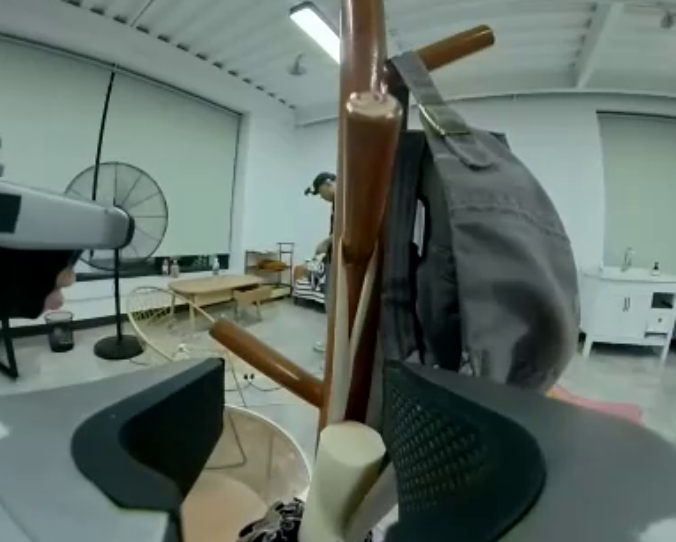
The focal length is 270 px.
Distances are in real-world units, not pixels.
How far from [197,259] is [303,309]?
147.6 centimetres

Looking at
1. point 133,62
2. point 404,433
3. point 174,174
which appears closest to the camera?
point 404,433

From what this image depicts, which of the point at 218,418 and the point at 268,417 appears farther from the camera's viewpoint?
the point at 268,417

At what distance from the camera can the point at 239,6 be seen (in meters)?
1.483

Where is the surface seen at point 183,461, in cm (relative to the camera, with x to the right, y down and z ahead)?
(-4.4, 6.0, 6.6)

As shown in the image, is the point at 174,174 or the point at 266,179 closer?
the point at 174,174

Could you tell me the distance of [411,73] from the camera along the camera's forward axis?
0.135 meters

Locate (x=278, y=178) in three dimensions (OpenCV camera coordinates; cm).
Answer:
(-87.1, -138.4, 374.8)

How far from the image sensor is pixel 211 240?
10.463ft

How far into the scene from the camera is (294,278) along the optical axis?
3510 millimetres

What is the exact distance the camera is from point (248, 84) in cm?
285.8

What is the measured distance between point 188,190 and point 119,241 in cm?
322.9

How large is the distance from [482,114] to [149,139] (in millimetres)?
3772

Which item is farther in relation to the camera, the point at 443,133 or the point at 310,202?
the point at 310,202

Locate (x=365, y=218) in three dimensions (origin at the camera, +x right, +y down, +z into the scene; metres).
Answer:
(0.012, -0.022, 0.112)

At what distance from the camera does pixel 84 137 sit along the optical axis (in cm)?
159.8

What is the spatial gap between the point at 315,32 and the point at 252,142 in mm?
1970

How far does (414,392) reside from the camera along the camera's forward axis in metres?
0.083

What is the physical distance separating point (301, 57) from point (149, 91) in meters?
1.677

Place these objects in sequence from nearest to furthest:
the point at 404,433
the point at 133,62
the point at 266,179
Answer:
the point at 404,433
the point at 133,62
the point at 266,179

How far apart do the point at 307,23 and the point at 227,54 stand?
55.62 inches

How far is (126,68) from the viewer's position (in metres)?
1.677

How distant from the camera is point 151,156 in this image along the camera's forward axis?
7.377 ft
